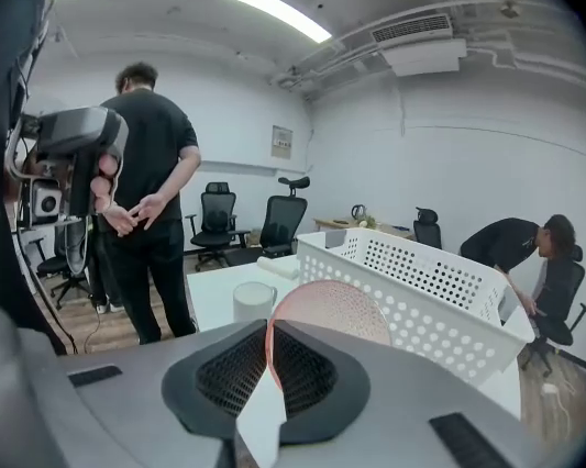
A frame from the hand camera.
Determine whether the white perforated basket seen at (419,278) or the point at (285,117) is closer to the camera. The white perforated basket seen at (419,278) is nearer.
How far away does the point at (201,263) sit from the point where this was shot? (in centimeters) It's 210.3 centimeters away.
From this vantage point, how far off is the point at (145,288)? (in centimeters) It's roughly 68.8 centimeters from the lens.
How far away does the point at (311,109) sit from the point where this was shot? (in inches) About 120.4 inches.
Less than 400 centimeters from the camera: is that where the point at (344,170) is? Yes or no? yes
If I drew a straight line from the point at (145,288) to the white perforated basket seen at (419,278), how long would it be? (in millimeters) ~1176 millimeters
